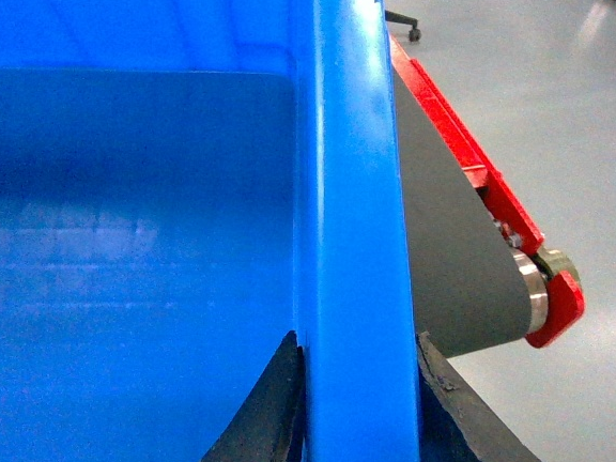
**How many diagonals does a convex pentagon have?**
A convex pentagon has five diagonals.

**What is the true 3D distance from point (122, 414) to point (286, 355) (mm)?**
about 169 mm

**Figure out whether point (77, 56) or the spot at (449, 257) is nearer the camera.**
point (77, 56)

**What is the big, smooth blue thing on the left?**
It looks like a blue panel or the side of a blue container, with a raised edge.

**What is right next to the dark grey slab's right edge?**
A red strip with metal parts

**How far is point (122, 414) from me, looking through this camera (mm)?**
about 206 mm

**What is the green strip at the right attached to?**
The strip at the right is red, not green, and it runs along the edge of a dark grey slab.

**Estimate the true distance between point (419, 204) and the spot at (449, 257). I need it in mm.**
about 70 mm

